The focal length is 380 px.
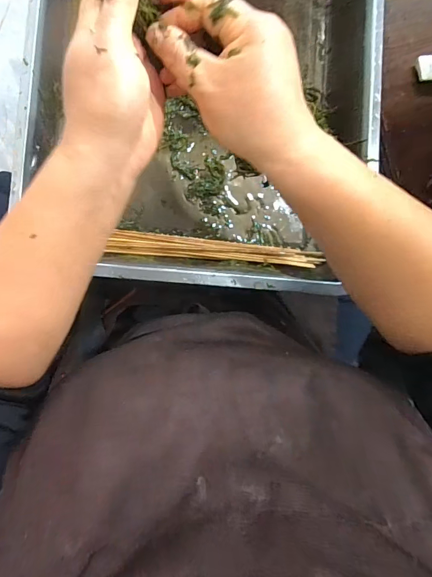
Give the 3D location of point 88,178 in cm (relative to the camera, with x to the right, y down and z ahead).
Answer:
(-8.5, -7.3, 22.8)

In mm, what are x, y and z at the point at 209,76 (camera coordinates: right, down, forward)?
(-6, -139, 230)

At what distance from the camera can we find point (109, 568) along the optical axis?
17.8cm

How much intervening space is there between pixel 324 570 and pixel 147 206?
368mm

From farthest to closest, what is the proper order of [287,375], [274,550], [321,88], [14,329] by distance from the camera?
[321,88] > [287,375] > [14,329] > [274,550]

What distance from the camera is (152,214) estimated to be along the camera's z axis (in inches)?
17.74

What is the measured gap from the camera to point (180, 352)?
1.015 ft

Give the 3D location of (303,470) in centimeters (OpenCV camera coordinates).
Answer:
(4.4, 9.8, 24.5)

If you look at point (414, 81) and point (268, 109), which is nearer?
point (268, 109)

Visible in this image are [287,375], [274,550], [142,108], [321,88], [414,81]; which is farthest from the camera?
[414,81]

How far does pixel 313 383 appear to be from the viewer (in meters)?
0.29

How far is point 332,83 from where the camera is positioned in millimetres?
472

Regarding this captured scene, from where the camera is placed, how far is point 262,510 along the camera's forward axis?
8.28 inches

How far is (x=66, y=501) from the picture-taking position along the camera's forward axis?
0.20 m

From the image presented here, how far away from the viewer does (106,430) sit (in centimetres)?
24.6

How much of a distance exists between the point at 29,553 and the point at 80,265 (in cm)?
16.3

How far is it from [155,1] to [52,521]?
319 millimetres

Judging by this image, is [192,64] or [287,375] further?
[287,375]

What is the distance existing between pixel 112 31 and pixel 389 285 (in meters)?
0.25

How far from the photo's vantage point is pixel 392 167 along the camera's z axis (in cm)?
78.7

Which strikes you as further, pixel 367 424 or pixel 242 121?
pixel 367 424

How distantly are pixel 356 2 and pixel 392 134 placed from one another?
37.8 cm

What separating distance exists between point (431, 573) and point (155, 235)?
1.139 ft
